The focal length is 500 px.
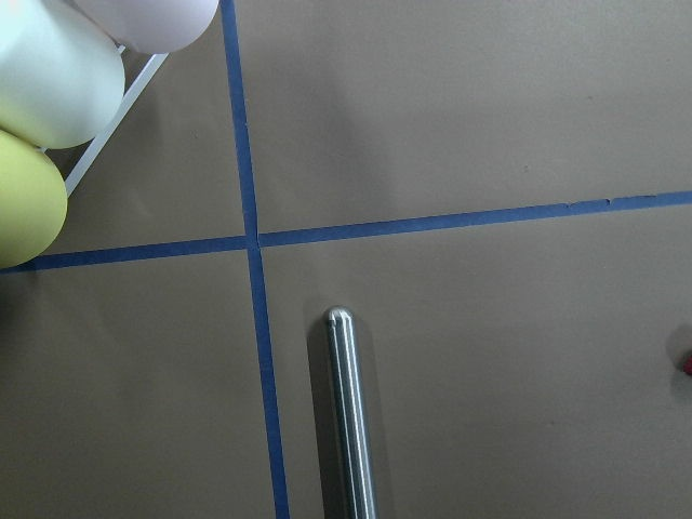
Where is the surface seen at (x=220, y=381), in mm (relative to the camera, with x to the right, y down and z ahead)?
(-91, 85, 362)

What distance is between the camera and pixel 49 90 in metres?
0.233

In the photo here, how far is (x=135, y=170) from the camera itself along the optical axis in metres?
0.357

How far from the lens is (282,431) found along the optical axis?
36.5 centimetres

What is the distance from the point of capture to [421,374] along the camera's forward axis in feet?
1.213

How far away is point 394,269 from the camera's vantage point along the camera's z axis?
0.368 metres

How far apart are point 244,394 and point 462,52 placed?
0.295 meters

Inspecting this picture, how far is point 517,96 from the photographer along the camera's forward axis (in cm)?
37.1

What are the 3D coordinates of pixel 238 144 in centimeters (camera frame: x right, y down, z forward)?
(-7.7, -8.5, 36.0)

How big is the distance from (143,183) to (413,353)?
23.0 cm

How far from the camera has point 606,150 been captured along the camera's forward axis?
0.375 metres

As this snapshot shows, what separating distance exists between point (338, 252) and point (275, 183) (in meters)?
0.068

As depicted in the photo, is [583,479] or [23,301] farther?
[583,479]

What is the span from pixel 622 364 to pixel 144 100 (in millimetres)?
401

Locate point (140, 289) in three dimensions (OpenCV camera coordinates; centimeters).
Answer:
(-14.7, 1.9, 35.8)

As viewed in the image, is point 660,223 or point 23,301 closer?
point 23,301

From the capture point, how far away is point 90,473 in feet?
1.174

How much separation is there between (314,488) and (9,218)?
0.867 feet

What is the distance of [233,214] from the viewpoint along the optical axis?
0.361 meters

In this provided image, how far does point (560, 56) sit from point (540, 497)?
0.329 metres

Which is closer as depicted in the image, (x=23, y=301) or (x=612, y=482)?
(x=23, y=301)
